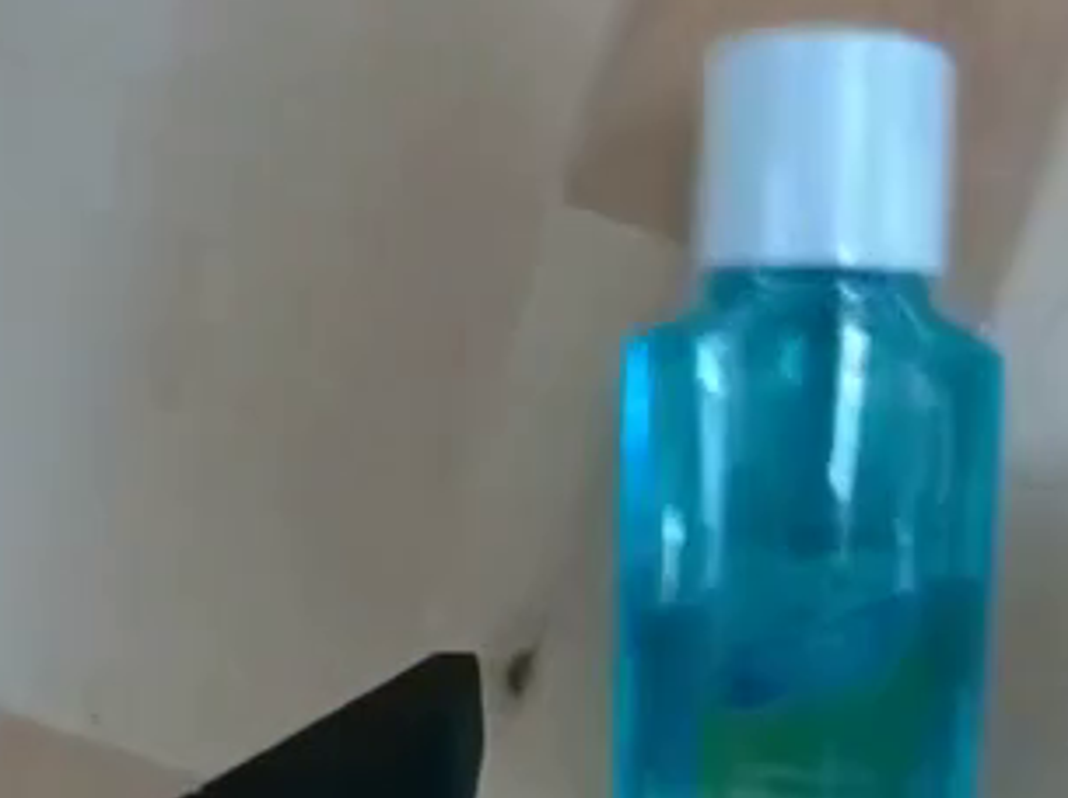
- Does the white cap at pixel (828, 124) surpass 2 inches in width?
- nope
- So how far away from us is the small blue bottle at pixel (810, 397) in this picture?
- 3.7 inches
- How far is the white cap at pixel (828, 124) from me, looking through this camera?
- 3.7 inches
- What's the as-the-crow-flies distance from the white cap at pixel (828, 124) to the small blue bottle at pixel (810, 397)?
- 0.9 inches
